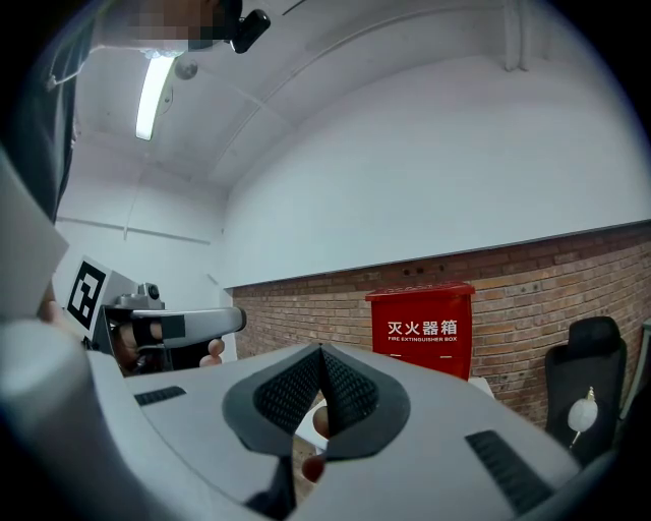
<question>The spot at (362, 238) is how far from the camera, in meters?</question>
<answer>0.869 meters</answer>
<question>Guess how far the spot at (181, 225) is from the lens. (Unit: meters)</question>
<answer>1.778 meters</answer>
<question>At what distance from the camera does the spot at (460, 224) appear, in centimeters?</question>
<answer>56.4 centimeters</answer>
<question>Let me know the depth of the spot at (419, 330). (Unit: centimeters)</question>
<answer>43.0 centimeters</answer>
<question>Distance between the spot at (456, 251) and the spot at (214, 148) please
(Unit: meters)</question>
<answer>2.728 meters</answer>
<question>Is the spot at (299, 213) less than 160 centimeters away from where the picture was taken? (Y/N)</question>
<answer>Y</answer>
